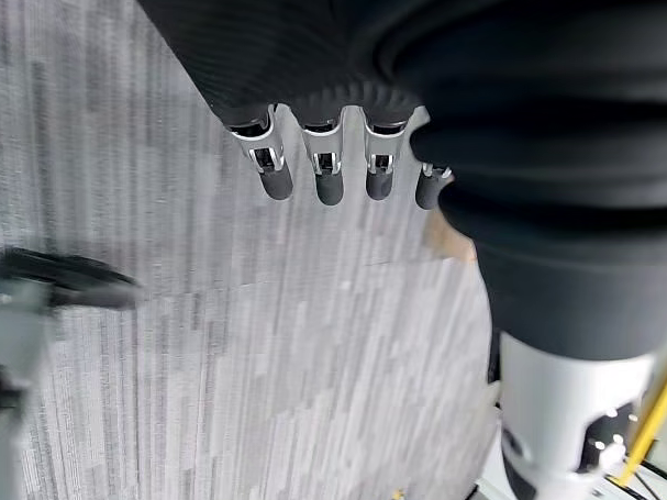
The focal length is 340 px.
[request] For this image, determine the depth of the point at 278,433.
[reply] Roughly 865 mm.
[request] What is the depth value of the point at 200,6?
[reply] Roughly 69 mm.
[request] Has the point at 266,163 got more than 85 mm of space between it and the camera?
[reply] Yep.
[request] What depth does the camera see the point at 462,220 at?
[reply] Roughly 65 mm.
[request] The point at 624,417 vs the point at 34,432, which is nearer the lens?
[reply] The point at 624,417.
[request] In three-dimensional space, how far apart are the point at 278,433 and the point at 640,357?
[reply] Roughly 949 mm.
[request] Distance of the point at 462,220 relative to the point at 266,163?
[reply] Roughly 115 mm.
